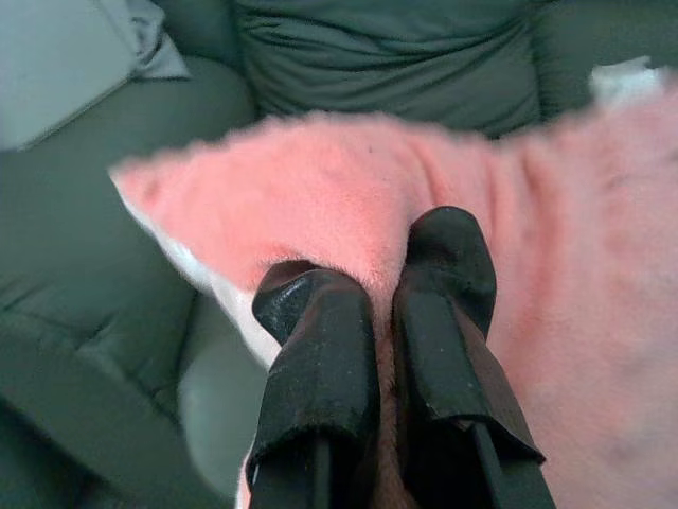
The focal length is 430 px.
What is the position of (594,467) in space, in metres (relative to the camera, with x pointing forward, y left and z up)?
(0.083, -0.048, -0.041)

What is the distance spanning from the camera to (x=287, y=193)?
113mm

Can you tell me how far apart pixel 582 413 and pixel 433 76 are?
681 millimetres

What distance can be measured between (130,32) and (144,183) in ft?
1.69

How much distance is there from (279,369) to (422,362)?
0.02 meters

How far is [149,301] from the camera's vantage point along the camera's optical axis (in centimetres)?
30.6

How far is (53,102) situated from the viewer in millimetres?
400

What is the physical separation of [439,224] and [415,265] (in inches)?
0.53

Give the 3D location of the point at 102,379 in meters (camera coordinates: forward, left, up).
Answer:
(0.288, 0.163, -0.085)

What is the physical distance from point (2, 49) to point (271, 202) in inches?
14.69

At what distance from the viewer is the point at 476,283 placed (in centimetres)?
9.2

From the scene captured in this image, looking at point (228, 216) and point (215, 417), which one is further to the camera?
point (215, 417)

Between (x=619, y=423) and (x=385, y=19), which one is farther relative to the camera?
(x=385, y=19)

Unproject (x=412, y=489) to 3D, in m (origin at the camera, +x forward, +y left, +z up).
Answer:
(0.065, -0.010, -0.036)

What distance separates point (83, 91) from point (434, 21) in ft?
1.65

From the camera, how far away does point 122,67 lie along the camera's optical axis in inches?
21.01

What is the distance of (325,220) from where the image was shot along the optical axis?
10.1cm

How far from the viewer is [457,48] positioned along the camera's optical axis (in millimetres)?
683

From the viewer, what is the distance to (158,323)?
310 mm

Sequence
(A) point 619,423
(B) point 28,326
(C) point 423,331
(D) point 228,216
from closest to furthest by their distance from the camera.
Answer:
1. (C) point 423,331
2. (A) point 619,423
3. (D) point 228,216
4. (B) point 28,326

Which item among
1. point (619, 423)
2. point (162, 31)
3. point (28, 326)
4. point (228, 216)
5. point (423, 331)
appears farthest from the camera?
point (162, 31)

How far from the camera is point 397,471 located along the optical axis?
6.7 cm

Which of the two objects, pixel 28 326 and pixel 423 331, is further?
pixel 28 326
